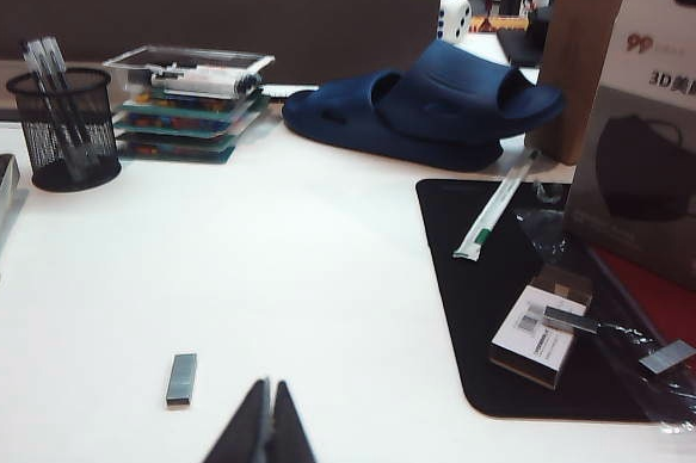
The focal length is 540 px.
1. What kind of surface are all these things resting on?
They are on a white tabletop, with a black mat covering part of it on the right.
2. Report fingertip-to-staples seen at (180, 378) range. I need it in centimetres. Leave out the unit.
23.7
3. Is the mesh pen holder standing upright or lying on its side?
Standing upright
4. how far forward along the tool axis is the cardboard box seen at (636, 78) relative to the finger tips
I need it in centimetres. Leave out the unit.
29.7
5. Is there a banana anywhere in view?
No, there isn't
